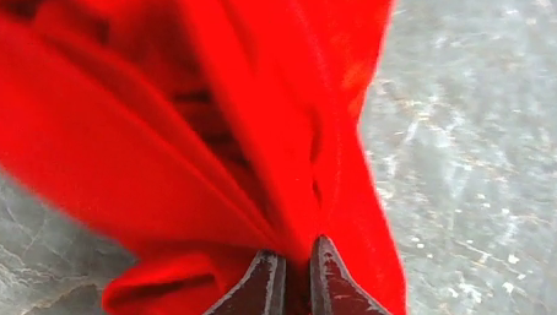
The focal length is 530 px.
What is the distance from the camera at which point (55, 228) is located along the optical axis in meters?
0.245

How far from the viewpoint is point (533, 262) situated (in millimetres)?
454

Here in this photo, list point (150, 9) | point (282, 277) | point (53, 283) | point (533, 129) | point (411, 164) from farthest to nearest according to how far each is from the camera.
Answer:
1. point (533, 129)
2. point (411, 164)
3. point (53, 283)
4. point (150, 9)
5. point (282, 277)

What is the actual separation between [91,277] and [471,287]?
0.292m

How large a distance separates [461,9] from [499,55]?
0.056 metres

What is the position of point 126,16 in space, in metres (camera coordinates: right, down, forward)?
(-0.053, -0.050, 0.193)

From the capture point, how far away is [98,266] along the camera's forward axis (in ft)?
0.842

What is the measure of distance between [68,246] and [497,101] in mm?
324

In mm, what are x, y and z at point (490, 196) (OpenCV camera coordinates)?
(169, 31, 413)

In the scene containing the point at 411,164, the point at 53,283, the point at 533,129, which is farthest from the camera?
the point at 533,129

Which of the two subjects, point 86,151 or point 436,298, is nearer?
point 86,151

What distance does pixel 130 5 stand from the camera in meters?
0.192

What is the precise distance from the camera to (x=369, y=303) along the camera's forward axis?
0.095m

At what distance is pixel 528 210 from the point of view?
44.3 cm

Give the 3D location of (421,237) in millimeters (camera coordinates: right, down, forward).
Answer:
(103, 57, 375)

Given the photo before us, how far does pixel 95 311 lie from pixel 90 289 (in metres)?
0.012

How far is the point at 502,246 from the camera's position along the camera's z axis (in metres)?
0.428

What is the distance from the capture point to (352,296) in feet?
0.323

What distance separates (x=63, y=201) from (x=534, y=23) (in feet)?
1.259

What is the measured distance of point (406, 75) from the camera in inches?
13.95

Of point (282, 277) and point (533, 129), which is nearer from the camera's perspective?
point (282, 277)

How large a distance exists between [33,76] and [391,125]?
0.225 m
